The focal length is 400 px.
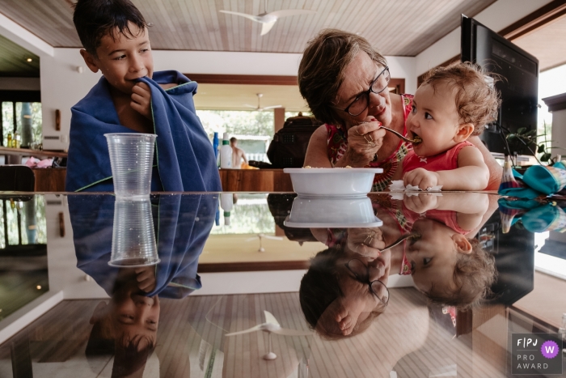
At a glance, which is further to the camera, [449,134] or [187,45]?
[187,45]

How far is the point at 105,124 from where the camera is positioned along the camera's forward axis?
1.11 metres

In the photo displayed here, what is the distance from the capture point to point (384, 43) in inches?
240

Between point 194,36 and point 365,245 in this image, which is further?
point 194,36

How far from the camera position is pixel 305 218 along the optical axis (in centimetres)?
48

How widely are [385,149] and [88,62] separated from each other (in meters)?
0.97

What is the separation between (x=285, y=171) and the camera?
0.74 m

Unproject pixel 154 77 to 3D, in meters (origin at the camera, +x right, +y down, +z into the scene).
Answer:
(-0.41, -0.36, 1.28)

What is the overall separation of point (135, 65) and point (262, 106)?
9.08 m

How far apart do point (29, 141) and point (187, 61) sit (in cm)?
408

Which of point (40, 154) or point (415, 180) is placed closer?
point (415, 180)

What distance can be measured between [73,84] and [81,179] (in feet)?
19.5

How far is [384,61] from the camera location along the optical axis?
127cm

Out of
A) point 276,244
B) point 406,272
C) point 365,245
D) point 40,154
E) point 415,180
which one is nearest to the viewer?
point 406,272

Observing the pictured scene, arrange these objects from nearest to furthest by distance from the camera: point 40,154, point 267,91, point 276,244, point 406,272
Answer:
point 406,272
point 276,244
point 40,154
point 267,91

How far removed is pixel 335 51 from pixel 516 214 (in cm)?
80

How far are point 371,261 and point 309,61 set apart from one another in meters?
1.13

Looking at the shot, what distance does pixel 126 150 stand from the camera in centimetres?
66

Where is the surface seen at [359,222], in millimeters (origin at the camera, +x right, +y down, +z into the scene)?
(77, 34, 406)

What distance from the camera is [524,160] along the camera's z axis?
2.64 m

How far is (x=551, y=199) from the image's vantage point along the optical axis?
77 cm

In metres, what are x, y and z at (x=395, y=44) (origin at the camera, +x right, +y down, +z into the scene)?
(1.73, -2.21, 6.14)

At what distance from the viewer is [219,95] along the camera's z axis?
876cm
